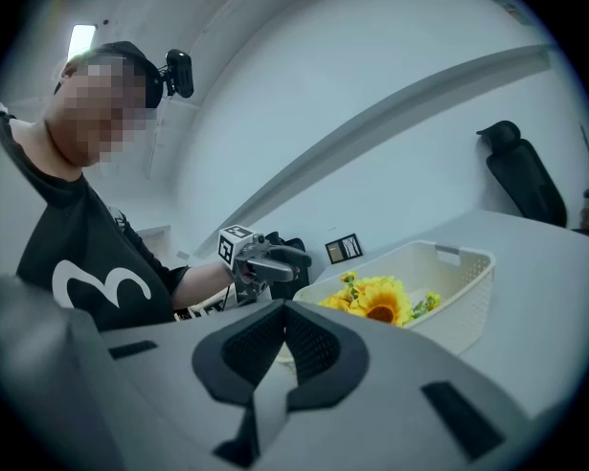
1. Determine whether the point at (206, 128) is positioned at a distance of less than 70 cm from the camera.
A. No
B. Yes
A
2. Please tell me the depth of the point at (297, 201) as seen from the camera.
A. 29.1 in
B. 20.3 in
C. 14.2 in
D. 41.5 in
D
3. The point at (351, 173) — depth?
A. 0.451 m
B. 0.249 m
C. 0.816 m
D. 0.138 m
C
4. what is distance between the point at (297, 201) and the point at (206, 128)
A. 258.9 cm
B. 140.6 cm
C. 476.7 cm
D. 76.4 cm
B
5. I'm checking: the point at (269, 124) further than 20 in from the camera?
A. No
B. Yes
B
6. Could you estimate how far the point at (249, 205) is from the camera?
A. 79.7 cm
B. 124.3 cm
B
